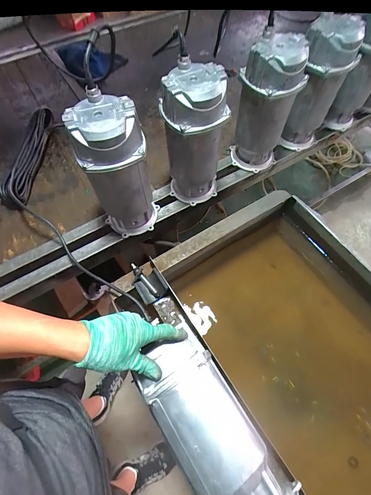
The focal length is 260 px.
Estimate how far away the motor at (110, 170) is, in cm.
56.3
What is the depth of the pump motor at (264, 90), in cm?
65.5
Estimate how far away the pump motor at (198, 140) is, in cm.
60.4
